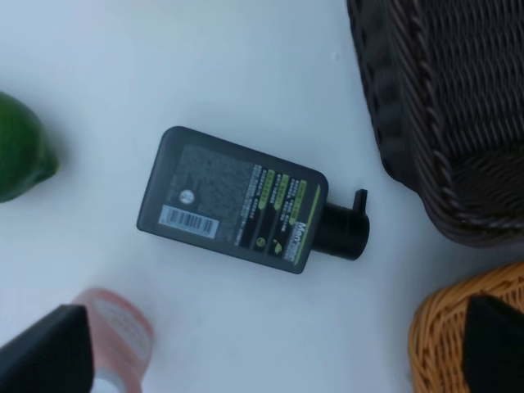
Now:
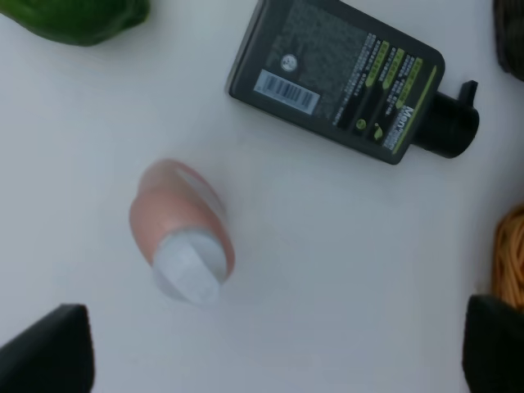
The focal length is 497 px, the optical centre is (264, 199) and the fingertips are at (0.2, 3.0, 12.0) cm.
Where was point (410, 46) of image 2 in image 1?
[294, 171]
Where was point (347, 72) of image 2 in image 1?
[240, 199]
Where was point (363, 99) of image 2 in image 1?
[258, 220]
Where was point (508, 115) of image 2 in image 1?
[405, 213]
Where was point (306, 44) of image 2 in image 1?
[200, 180]
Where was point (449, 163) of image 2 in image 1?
[353, 263]
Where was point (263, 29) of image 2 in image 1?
[160, 172]
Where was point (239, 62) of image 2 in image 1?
[143, 201]
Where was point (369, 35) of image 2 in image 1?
[255, 166]
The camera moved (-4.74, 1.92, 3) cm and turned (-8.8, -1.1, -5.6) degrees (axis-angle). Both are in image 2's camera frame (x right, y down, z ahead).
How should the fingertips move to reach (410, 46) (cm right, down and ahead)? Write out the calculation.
In image 1: (294, 171)
Lens distortion: small
With the camera's turn undone = (294, 171) rotated by (8.8, 1.1, 5.6) degrees = (311, 97)
Shift in x = 311 - 410 = -99 px
Pixels from centre = 311 - 264 = 47 px
Depth = (focal length * move right - pixels from centre * move ahead) / shift = (497 * (-4.74) - 47 * 3) / (-99) = (-2355.78 - 141) / (-99) = -2496.78 / (-99) = 25.2 cm
Right of the camera = (x - centre x) * depth / focal length = (410 - 264) * 25.2 / 497 = 7.4 cm
Down from the camera = (y - centre y) * depth / focal length = (46 - 199) * 25.2 / 497 = -7.8 cm
Offset = (right, down, depth) - fingertips = (7.4, -7.8, 25.2) - (0.2, 3.0, 12.0) = (7.2, -10.8, 13.2) cm
Between the fingers? no
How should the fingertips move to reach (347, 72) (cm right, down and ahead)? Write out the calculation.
In image 1: (240, 199)
Lens distortion: small
With the camera's turn undone = (240, 199) rotated by (8.8, 1.1, 5.6) degrees = (253, 120)
Shift in x = 253 - 347 = -94 px
Pixels from centre = 253 - 264 = -11 px
Depth = (focal length * move right - pixels from centre * move ahead) / shift = (497 * (-4.74) - (-11) * 3) / (-94) = (-2355.78 - (-33)) / (-94) = -2322.78 / (-94) = 24.7 cm
Right of the camera = (x - centre x) * depth / focal length = (347 - 264) * 24.7 / 497 = 4.1 cm
Down from the camera = (y - centre y) * depth / focal length = (72 - 199) * 24.7 / 497 = -6.3 cm
Offset = (right, down, depth) - fingertips = (4.1, -6.3, 24.7) - (0.2, 3.0, 12.0) = (3.9, -9.3, 12.7) cm
Between the fingers? no
